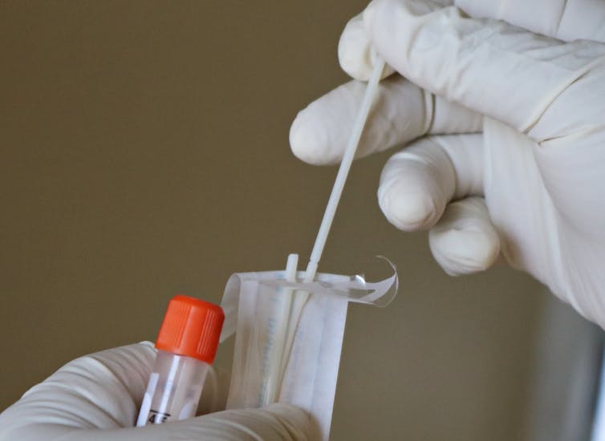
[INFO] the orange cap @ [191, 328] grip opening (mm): 15
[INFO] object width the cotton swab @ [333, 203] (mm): 3
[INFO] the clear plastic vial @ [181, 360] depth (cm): 30.7
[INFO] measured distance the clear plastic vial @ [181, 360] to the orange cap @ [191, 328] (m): 0.012
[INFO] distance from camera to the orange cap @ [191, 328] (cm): 29.9
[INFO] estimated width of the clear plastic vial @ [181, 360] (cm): 1.3
